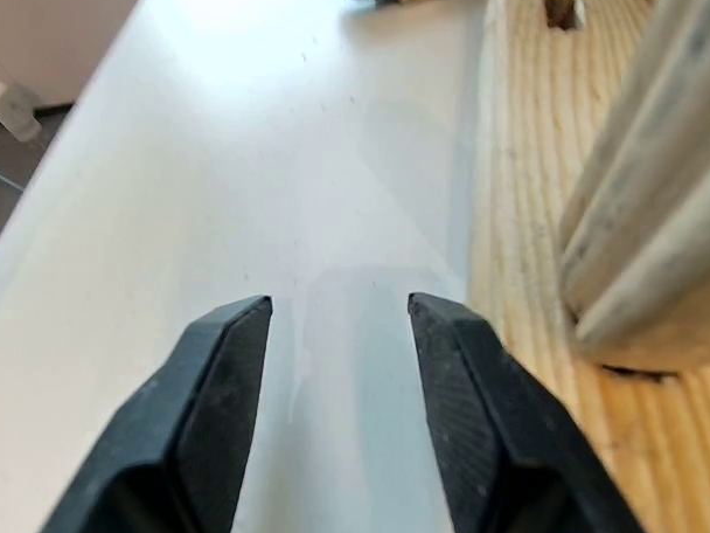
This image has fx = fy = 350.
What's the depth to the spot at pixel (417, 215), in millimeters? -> about 141 millimeters
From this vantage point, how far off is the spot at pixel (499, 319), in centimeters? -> about 9.7 centimeters
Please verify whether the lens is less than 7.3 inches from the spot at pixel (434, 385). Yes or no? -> yes
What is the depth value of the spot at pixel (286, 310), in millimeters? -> about 128 millimeters
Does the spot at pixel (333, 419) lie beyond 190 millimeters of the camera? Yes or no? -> no
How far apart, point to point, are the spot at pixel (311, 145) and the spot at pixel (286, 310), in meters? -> about 0.087 meters
